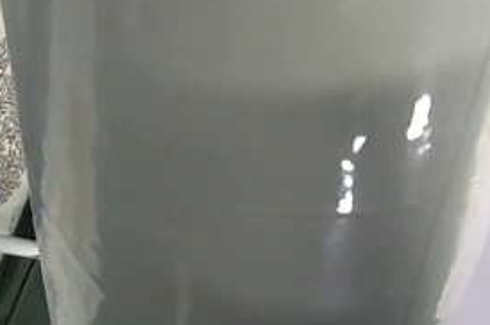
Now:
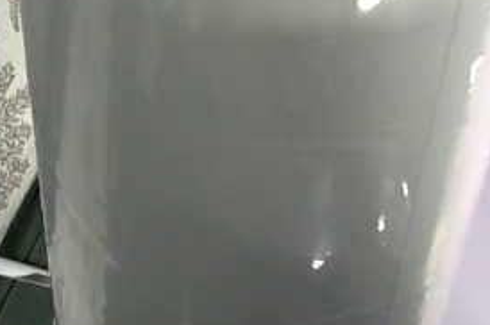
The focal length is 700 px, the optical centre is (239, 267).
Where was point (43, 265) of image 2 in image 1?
hidden
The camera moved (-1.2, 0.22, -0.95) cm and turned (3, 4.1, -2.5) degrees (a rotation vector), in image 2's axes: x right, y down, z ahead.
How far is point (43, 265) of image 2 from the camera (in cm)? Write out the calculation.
In image 1: hidden, so can't triangulate
Depth ≈ 30.8 cm
